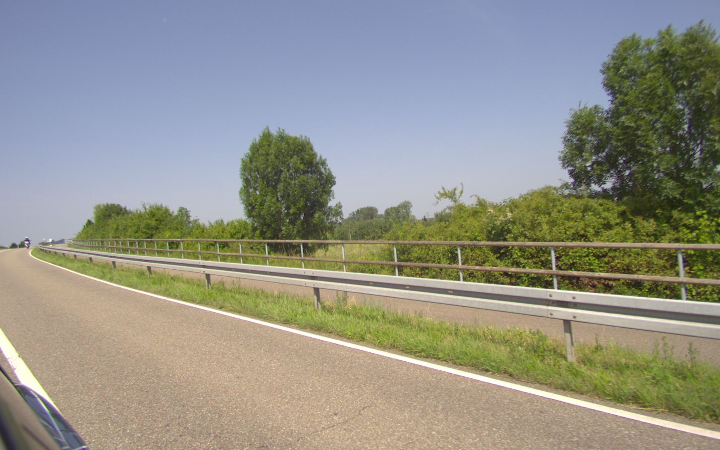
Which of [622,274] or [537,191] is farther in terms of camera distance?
[537,191]

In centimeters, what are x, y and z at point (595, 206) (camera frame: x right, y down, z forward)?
(505, -38, 833)

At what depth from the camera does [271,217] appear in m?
16.8

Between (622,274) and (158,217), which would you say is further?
(158,217)

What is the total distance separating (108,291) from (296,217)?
305 inches

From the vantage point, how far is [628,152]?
7817 millimetres

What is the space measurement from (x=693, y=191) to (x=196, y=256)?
64.7 feet

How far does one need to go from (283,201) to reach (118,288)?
29.0 feet

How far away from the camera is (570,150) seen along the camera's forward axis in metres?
8.99

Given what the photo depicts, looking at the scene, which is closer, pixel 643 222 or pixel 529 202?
pixel 643 222

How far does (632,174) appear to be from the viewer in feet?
28.8

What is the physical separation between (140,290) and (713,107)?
13.7 metres

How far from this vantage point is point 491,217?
34.9ft

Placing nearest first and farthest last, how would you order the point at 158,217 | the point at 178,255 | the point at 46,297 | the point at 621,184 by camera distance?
the point at 621,184
the point at 46,297
the point at 178,255
the point at 158,217

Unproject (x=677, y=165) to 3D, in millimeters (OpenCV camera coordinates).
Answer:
(6113, -1108, 7501)

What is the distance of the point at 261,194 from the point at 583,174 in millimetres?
12630

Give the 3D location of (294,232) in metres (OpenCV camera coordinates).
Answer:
(-2.96, 0.31, 17.19)

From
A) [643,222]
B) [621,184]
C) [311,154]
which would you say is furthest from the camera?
[311,154]

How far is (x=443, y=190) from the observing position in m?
12.1

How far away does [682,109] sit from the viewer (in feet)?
24.1

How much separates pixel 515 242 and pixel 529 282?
979 millimetres

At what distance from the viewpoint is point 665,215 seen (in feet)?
26.0

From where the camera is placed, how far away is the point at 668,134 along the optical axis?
7.37 metres
